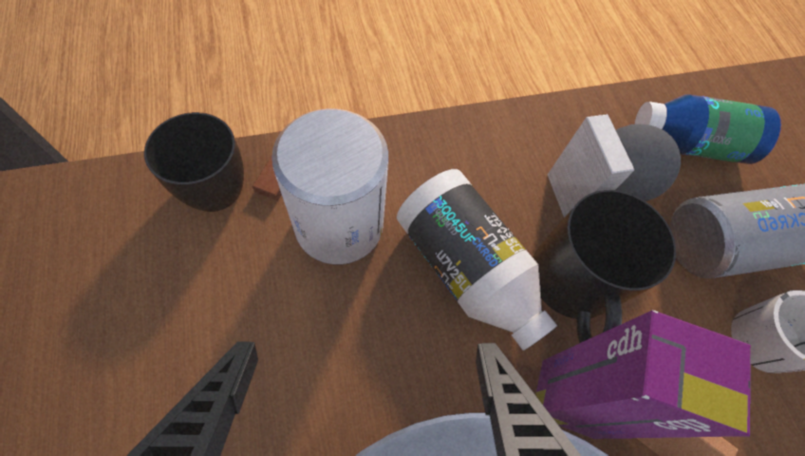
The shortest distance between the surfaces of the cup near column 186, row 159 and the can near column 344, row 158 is 4 cm.
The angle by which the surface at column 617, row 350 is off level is 90°.
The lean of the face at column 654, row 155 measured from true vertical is 67°.
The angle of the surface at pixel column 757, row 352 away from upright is 3°.
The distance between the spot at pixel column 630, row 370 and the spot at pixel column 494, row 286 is 11 cm.
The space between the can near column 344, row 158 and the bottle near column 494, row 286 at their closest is 1 cm.
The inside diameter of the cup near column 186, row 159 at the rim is 6 cm.
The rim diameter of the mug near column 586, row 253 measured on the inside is 7 cm.
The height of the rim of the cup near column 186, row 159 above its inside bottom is 6 cm.
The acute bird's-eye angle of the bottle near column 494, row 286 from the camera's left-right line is 56°.
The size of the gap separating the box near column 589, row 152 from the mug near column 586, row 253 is 1 cm.
